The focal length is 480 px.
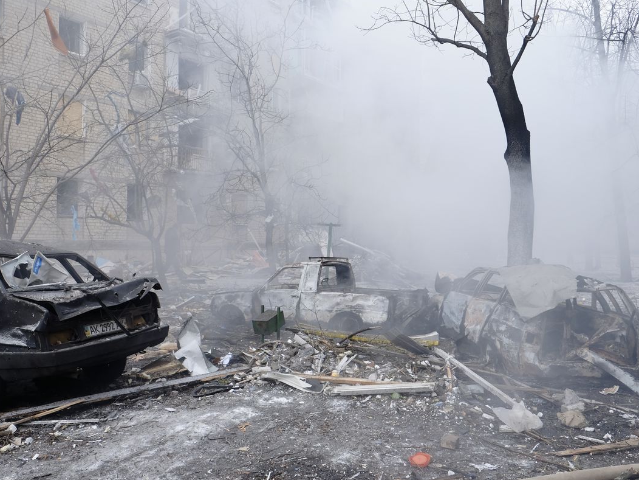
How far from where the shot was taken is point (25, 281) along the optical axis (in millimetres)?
4476

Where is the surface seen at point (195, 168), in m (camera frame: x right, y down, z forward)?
(-4.36, -2.49, 16.75)

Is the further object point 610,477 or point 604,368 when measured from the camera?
point 604,368

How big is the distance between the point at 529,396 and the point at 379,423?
1.75 metres

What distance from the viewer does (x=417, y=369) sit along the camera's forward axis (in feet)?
17.6

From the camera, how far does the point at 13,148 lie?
45.8 feet

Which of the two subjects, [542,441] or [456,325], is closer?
[542,441]

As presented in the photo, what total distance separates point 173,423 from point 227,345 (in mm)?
2856

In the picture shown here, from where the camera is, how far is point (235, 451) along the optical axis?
347 centimetres

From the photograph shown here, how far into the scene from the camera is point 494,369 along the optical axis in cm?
545

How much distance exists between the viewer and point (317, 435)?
149 inches

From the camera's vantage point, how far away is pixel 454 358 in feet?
18.4

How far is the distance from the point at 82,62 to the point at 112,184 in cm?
626

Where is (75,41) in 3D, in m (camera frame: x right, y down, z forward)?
(-7.97, -6.49, 15.51)

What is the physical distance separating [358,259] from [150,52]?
374 inches

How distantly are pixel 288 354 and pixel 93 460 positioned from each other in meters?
2.85

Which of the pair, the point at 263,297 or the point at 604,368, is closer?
the point at 604,368

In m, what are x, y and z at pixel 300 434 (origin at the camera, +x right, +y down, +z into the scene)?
(-0.15, 1.54, 3.81)

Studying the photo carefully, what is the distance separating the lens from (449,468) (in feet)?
10.9

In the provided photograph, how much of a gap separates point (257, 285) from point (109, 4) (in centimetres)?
1027

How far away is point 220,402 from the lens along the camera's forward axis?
453cm

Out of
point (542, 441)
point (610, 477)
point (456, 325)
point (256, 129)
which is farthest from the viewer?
point (256, 129)

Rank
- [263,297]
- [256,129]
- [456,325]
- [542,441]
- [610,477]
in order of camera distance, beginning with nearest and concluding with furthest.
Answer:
1. [610,477]
2. [542,441]
3. [456,325]
4. [263,297]
5. [256,129]
